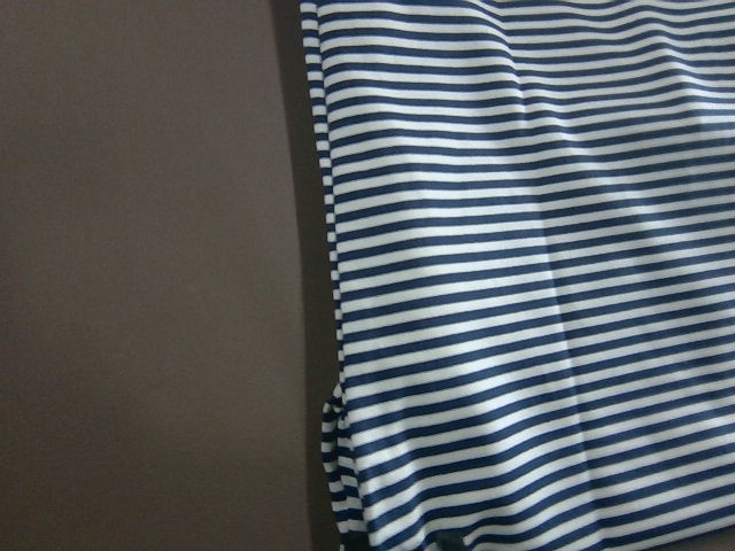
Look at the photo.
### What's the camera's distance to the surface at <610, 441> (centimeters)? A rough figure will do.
19 centimeters

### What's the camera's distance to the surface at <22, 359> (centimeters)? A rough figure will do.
16 centimeters

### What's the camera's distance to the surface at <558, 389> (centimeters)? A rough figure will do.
19 centimeters

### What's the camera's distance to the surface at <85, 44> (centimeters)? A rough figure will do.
18 centimeters

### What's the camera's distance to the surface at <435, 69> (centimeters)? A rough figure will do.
20 centimeters

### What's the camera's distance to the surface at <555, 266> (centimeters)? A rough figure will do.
20 centimeters

